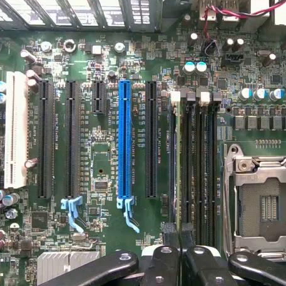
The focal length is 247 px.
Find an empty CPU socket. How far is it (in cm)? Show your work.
Position in the image: (269, 205)
Opposite edges: (269, 255), (270, 155)
Span in pixels = sqrt((270 - 269)**2 + (255 - 155)**2) = 100 px
Physical span ~ 7.9 cm
Depth = focal length * physical span / span in pixels = 247 * 7.9 / 100 = 19.5 cm
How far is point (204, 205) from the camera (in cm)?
19.5
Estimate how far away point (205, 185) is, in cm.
19.6
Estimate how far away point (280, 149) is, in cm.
20.3
